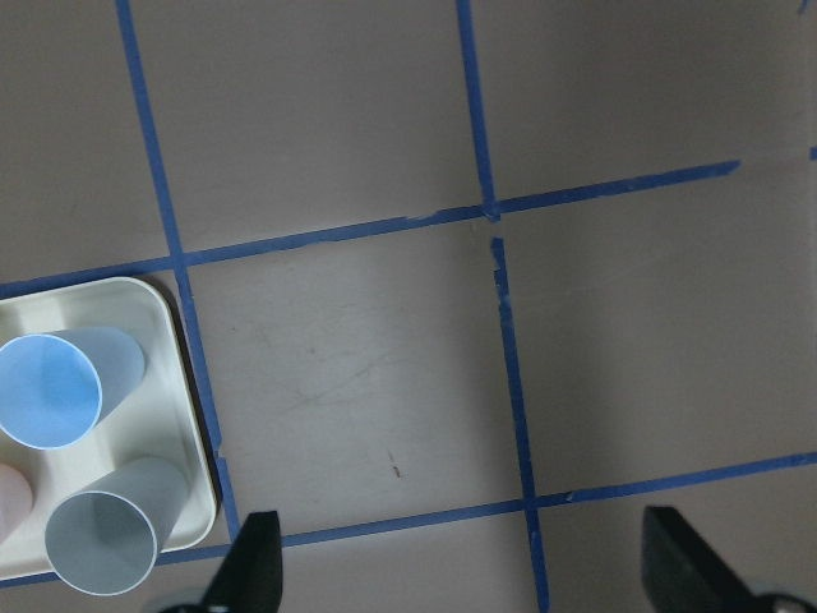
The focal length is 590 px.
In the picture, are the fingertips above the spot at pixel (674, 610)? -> Yes.
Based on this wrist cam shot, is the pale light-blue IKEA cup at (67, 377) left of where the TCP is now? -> yes
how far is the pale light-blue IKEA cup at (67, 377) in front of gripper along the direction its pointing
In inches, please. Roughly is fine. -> Something like 11 in.
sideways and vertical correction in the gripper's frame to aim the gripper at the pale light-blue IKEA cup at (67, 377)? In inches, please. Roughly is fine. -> Go 11 in left and 1 in down.
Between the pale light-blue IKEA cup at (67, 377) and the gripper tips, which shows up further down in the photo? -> In the photo, the gripper tips appear further down.
